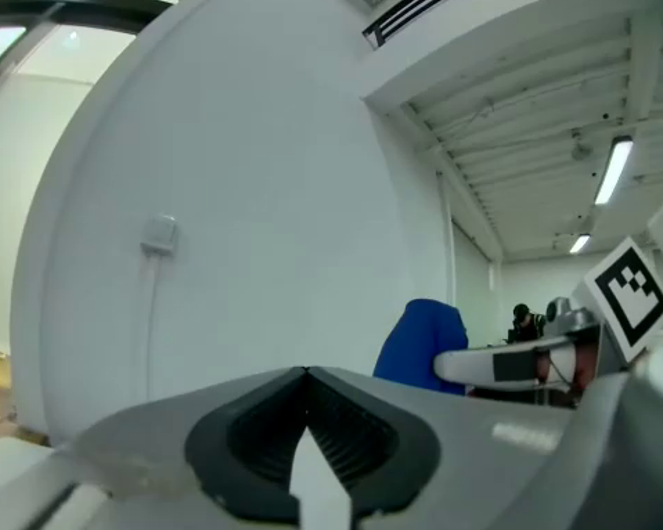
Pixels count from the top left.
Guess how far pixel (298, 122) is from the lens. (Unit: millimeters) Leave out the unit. 771
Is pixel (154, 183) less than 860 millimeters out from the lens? Yes
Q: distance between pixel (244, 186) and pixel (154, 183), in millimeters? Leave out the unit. 267
